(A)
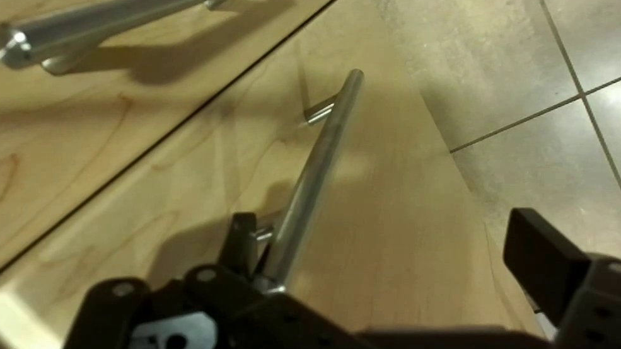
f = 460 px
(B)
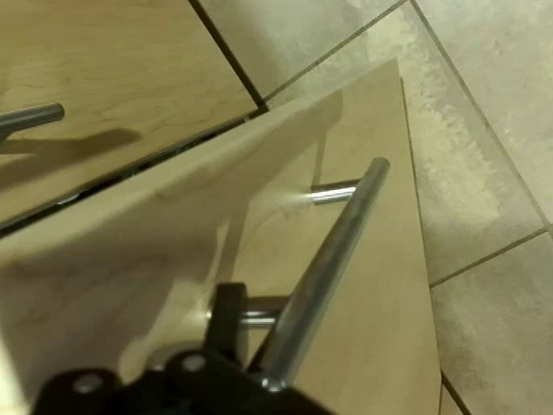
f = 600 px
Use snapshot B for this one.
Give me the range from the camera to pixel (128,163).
45.5 centimeters
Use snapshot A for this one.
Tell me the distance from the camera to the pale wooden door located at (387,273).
33.0 centimeters
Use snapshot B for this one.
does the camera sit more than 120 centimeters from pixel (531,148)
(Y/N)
N
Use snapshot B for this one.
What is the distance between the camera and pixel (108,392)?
10.4 centimeters
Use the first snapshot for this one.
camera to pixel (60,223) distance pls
13.5 centimeters
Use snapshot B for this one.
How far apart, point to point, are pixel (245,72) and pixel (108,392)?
76.4 centimeters
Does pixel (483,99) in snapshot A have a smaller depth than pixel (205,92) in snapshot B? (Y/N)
N
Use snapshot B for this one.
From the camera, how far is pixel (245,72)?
83.6 centimeters
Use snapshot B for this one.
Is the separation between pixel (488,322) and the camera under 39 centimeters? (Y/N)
N
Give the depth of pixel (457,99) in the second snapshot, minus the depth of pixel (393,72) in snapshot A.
13.7 centimeters
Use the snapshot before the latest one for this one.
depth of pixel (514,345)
9.4 centimeters
